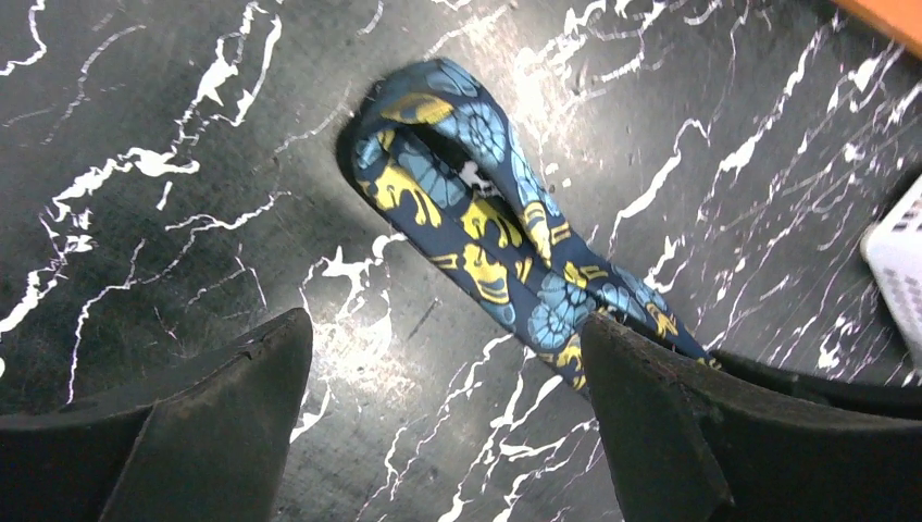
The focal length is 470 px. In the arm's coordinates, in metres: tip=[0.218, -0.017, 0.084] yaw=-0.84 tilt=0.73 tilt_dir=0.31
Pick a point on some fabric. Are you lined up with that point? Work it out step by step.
Fabric: at (446, 178)
Going straight down, the gripper lands at: (391, 271)
Error right in the image ~ 0.024 m
Error up in the image ~ 0.042 m
Image right, in the arm's axes = (cos(yaw), sin(yaw)) = (cos(-0.84), sin(-0.84)) = (0.667, -0.745)
Image up, in the arm's axes = (-sin(yaw), cos(yaw)) = (0.745, 0.667)
Move = error right * image right + error up * image up = 0.024 * (0.667, -0.745) + 0.042 * (0.745, 0.667) = (0.047, 0.010) m
Goal = tip + move = (0.218, -0.017) + (0.047, 0.010) = (0.265, -0.007) m
Distance to move = sqrt(0.047**2 + 0.010**2) = 0.048 m
Lined up (within 0.02 m)? 0.048 >= 0.02, so no
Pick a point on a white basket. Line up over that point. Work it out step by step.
White basket: at (892, 241)
Going straight down, the gripper lands at: (391, 271)
Error right in the image ~ 0.333 m
Error up in the image ~ -0.002 m
Image right, in the arm's axes = (cos(yaw), sin(yaw)) = (cos(-0.84), sin(-0.84)) = (0.667, -0.745)
Image up, in the arm's axes = (-sin(yaw), cos(yaw)) = (0.745, 0.667)
Move = error right * image right + error up * image up = 0.333 * (0.667, -0.745) + (-0.002) * (0.745, 0.667) = (0.221, -0.249) m
Goal = tip + move = (0.218, -0.017) + (0.221, -0.249) = (0.439, -0.266) m
Distance to move = sqrt(0.221**2 + (-0.249)**2) = 0.333 m
Lined up to begin with (within 0.02 m)? 0.333 >= 0.02, so no
